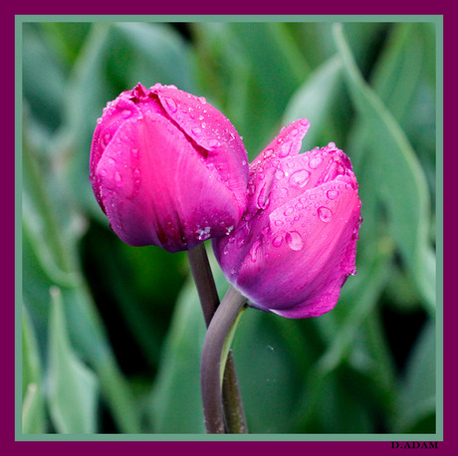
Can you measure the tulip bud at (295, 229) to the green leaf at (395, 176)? ~210 millimeters
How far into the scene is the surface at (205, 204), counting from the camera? About 335 millimeters.
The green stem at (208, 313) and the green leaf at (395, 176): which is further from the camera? The green leaf.
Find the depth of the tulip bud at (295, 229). It's about 342 millimeters away.
